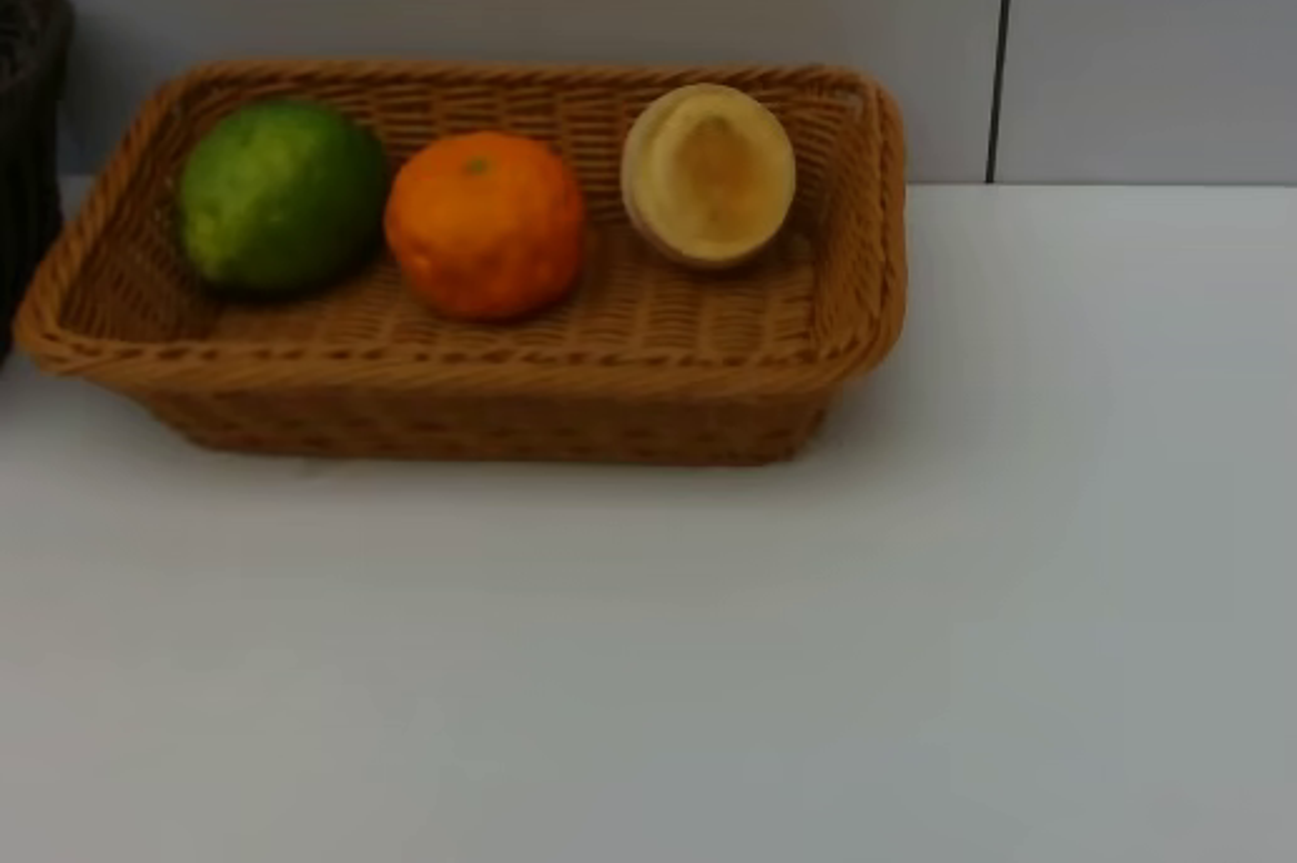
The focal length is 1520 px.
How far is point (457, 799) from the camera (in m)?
0.481
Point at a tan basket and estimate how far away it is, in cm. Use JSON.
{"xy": [505, 385], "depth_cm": 53.4}
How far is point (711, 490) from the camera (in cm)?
58.5
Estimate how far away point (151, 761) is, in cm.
49.0
